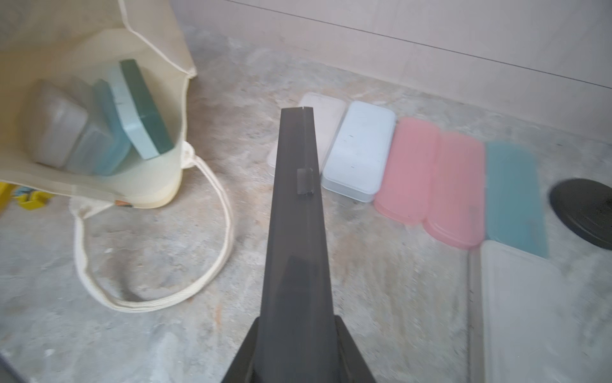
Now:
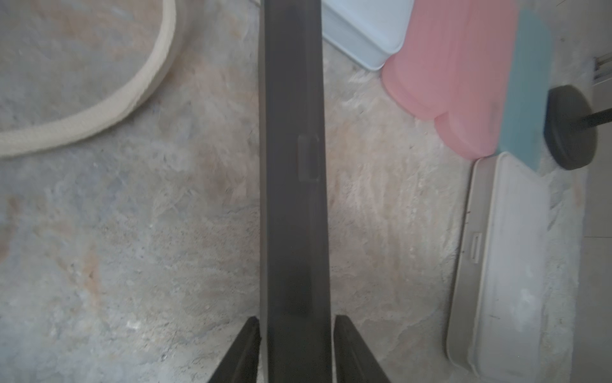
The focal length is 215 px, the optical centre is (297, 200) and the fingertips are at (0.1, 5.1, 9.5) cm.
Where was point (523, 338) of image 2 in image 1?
out of view
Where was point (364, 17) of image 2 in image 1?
[352, 180]
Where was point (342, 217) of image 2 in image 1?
[352, 292]
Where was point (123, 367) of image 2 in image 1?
[223, 368]
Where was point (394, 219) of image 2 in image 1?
[395, 295]
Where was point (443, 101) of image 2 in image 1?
[422, 212]
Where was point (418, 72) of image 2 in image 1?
[398, 198]
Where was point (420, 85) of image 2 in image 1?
[400, 205]
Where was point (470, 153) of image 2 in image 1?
[460, 244]
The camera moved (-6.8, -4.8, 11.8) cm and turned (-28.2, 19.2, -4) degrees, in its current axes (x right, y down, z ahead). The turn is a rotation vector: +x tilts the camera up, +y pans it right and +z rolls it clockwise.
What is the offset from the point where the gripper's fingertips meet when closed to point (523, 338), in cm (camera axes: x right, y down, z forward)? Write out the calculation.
In image 1: out of view, so can't triangulate
Depth ≈ 20.1 cm
Right of the camera ≈ 21.3 cm
Down from the camera ≈ 12.0 cm
From the fingertips = (right, down, depth) - fingertips = (21.3, 12.0, 20.1) - (0.1, 5.1, 9.5) = (21.2, 6.9, 10.6) cm
If I closed now, would that point be between the fingertips? no
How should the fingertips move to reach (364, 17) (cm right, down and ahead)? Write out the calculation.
In image 1: (352, 180)
Lens distortion: small
With the camera's turn undone = (352, 180) rotated by (28.2, -19.2, 4) degrees = (286, 62)
Parallax in x = 286 - 364 = -78 px
Pixels from centre = 286 - 297 = -11 px
Depth = (focal length · move right - pixels from centre · move ahead) / parallax = (215 · (-6.8) - (-11) · 11.8) / (-78) = (-1462 - (-129.8)) / (-78) = -1332.2 / (-78) = 17.1 cm
Right of the camera ≈ 5.4 cm
Down from the camera ≈ -13.7 cm
From the fingertips = (right, down, depth) - fingertips = (5.4, -13.7, 17.1) - (0.1, 5.1, 9.5) = (5.3, -18.8, 7.6) cm
If I closed now, would that point be between the fingertips? no
